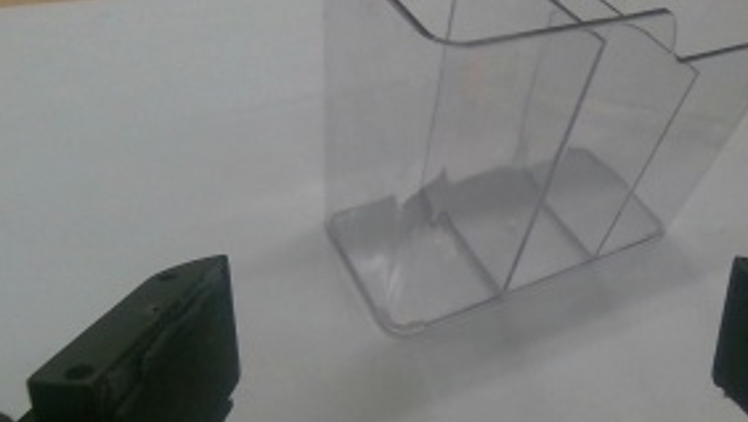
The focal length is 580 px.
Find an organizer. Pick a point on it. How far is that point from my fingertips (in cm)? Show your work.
Where the fingertips would meet: at (465, 314), depth ≈ 11.4 cm
Organizer: at (547, 83), depth ≈ 12.5 cm
Ahead = object depth − fingertip depth = 12.5 − 11.4 = 1.1 cm
Right of the fingertips ≈ 1.9 cm
Down from the fingertips ≈ -4.9 cm
Total distance = √(ahead² + right² + down²) = √(1.1² + 1.9² + (-4.9)²) = 5.4 cm
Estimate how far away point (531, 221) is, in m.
0.17
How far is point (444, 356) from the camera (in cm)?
18.3
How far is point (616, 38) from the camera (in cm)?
12.5
